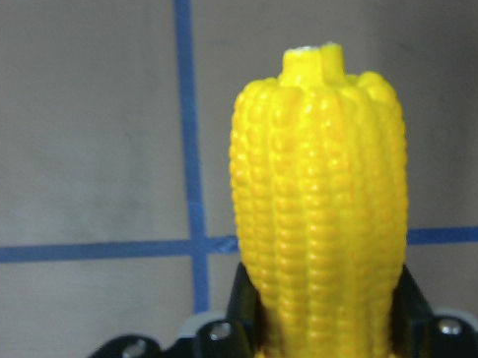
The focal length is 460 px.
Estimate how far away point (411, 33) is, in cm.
27.0
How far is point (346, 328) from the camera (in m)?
0.125
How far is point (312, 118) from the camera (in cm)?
11.7
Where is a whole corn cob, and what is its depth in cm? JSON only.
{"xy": [318, 158], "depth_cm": 11.5}
